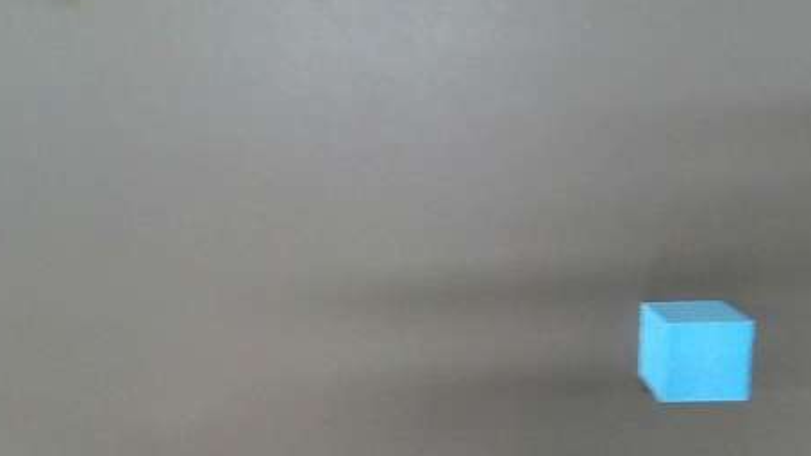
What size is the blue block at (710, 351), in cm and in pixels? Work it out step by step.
True span: about 7.7 cm
Endpoints: (640, 351), (751, 351)
Apparent span = 751 - 640 = 111 px
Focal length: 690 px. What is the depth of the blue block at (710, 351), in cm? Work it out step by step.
Distance from the camera = focal length * true span / apparent span = 690 * 7.7 / 111 = 47.9 cm
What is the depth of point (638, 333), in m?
0.54
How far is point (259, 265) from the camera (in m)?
0.55
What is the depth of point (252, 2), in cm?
50.0
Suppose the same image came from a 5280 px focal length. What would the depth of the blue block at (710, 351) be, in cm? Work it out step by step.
Distance from the camera = focal length * true span / apparent span = 5280 * 7.7 / 111 = 366.3 cm
